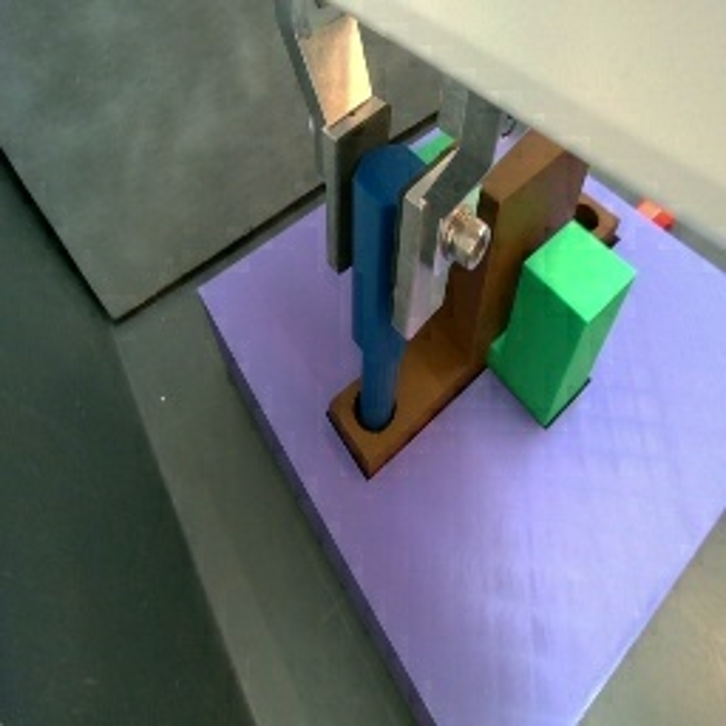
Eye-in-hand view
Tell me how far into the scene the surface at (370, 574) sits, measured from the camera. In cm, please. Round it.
18 cm

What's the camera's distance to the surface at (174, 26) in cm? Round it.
31 cm

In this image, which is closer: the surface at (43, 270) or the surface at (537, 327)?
the surface at (537, 327)

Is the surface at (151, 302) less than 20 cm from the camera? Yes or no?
no

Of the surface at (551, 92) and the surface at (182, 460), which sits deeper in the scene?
the surface at (182, 460)

